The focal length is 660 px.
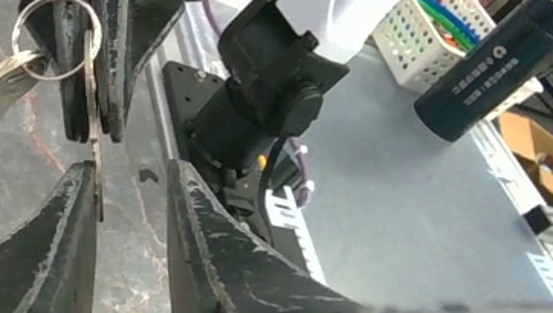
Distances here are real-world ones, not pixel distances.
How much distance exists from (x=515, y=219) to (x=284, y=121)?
0.457 m

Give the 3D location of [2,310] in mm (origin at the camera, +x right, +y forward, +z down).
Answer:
(-30, 70, 17)

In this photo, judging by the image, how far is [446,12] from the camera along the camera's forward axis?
1.063 metres

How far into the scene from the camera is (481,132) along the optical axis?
982 mm

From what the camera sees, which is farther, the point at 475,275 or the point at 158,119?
the point at 475,275

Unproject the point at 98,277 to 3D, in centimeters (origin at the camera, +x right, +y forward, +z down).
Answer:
(-11.5, 42.1, 7.8)

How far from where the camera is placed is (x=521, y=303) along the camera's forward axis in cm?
72.5

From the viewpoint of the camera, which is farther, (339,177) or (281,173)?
(339,177)

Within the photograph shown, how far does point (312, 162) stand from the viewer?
667mm

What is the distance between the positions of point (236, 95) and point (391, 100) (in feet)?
1.273

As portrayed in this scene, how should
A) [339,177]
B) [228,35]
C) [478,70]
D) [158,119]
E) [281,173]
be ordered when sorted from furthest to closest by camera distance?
[478,70] > [339,177] > [281,173] > [158,119] > [228,35]

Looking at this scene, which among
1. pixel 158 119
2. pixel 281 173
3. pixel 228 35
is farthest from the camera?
pixel 281 173

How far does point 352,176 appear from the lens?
696 mm

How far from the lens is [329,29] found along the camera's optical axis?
46.7 centimetres

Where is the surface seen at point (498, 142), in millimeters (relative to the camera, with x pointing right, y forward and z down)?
(297, 992, -23)

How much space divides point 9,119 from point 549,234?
657mm

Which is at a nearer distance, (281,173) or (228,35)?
(228,35)

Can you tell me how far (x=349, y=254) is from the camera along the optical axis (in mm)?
605

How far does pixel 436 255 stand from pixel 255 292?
635 mm

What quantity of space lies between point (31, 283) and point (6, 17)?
49.9 cm

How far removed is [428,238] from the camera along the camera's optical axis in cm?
70.3

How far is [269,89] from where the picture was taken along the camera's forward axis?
19.22 inches

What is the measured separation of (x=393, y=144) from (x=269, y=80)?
34.4 centimetres
